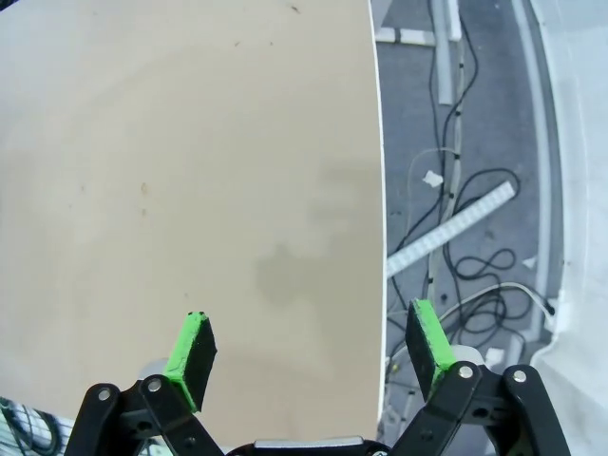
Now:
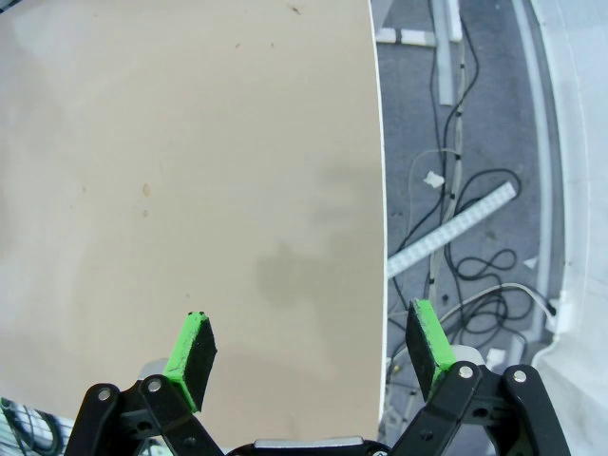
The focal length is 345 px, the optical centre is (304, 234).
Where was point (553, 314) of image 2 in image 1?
[551, 314]
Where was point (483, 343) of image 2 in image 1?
[481, 342]
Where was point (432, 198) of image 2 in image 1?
[431, 197]
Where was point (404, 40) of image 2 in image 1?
[403, 39]
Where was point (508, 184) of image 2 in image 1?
[507, 184]
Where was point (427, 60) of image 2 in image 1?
[426, 59]
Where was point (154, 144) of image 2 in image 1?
[153, 144]
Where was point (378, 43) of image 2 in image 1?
[378, 42]
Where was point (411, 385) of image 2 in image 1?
[410, 384]
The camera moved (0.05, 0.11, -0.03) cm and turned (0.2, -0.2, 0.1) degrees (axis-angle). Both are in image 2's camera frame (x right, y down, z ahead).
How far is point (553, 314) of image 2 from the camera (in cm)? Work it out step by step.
Same point in image 1: (551, 314)
Lens distortion: too large to triangulate
Estimated depth ~ 117.3 cm
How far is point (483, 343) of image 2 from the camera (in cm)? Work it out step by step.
Same point in image 1: (481, 342)
Lens distortion: too large to triangulate
Estimated depth ~ 119.2 cm
